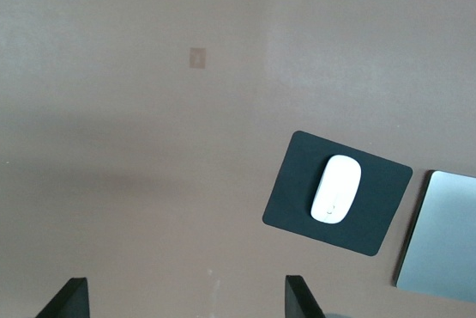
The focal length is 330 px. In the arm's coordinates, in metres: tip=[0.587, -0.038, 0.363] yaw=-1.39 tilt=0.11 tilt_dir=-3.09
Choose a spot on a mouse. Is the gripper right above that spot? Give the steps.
Mouse: pixel (336, 189)
Where the gripper would land: (206, 150)
Offset right in the image ~ 0.202 m
Offset up in the image ~ -0.059 m
Image right, in the arm's axes = (cos(yaw), sin(yaw)) = (cos(-1.39), sin(-1.39)) = (0.180, -0.984)
Image up, in the arm's axes = (-sin(yaw), cos(yaw)) = (0.984, 0.180)
Move = offset right * image right + offset up * image up = 0.202 * (0.180, -0.984) + (-0.059) * (0.984, 0.180) = (-0.022, -0.209) m
Goal = tip + move = (0.587, -0.038) + (-0.022, -0.209) = (0.565, -0.247) m
Distance to move = sqrt((-0.022)**2 + (-0.209)**2) = 0.210 m
Lined up (within 0.02 m)? 0.210 >= 0.02, so no
